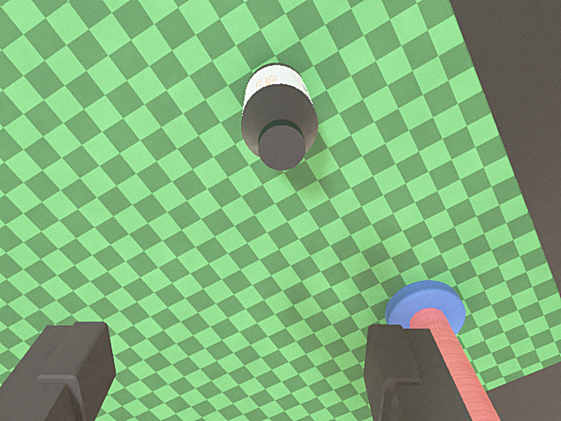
> What depth would a depth sensor at the camera report for the bottle at <278, 117>?
11.6 in
> Depth to the point at <95, 143>, please.
17.0 in
> distance camera the point at <268, 26>
15.3 in
> Which is farther away in this picture, the point at <119, 398> or the point at <48, 210>?
the point at <119, 398>
> Which is the far one, the point at <237, 387> or the point at <249, 219>?
the point at <237, 387>
